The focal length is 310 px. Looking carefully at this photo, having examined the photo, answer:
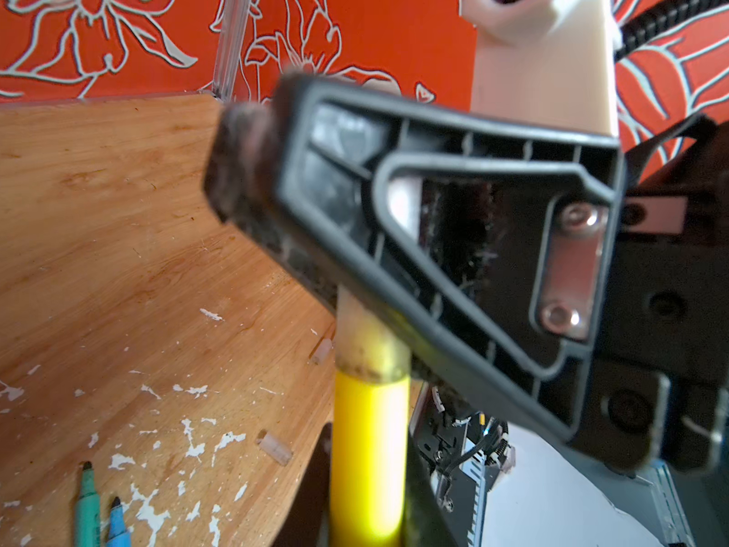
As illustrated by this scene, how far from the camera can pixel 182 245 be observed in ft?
1.400

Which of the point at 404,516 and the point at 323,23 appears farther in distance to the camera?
the point at 323,23

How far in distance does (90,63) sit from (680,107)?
93.6 centimetres

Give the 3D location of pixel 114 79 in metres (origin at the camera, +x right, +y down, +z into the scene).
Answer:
(-0.461, -0.335, 0.542)

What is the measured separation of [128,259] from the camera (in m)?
0.378

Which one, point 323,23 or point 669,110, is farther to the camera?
point 323,23

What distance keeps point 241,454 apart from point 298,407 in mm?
76

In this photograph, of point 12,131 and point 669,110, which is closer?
point 12,131

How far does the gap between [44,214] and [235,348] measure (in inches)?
10.82

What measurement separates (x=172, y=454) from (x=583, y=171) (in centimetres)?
36.9

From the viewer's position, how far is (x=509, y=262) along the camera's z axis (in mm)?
71

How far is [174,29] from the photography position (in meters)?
0.576

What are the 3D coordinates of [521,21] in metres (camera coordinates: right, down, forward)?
(0.047, -0.071, 0.091)

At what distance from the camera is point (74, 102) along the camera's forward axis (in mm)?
486

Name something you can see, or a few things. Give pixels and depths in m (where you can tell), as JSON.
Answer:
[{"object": "clear cap", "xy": [362, 332]}, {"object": "yellow pen", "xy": [367, 450], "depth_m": 0.057}]

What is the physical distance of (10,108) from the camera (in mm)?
419

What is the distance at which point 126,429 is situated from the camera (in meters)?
0.286

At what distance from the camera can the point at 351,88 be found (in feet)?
0.118
